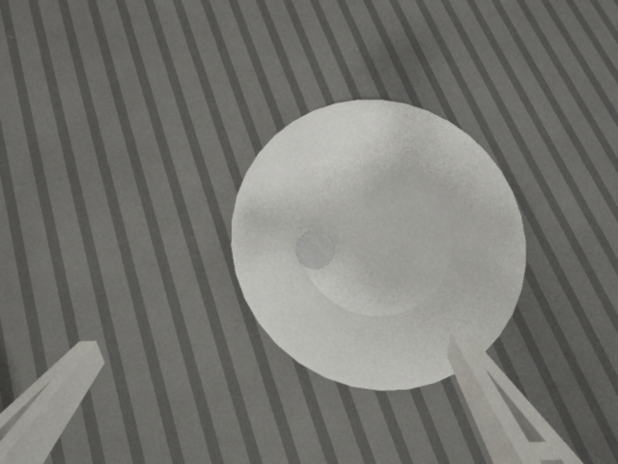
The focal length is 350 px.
distance from the point at column 617, row 69 to the plate @ column 389, row 239 is roughly 7.9 inches
distance from the point at column 238, row 105 to the point at column 457, row 60 is roughly 5.7 inches
distance from the point at column 514, row 237 to the point at column 422, row 256 is roughly 1.9 inches
distance from the point at column 185, row 416 to the point at column 266, row 283 is roughly 3.0 inches
The distance between the camera and the plate @ column 389, row 239 comes out to 7.7 inches.
Comparing how far the point at column 617, row 69 and the point at column 266, row 283 are from the camera, the nearer is the point at column 266, row 283.
Relative to the camera, the point at column 422, row 256 sits at a depth of 7.7 inches.
The distance between the camera and the point at column 457, row 60 comes out to 9.1 inches.
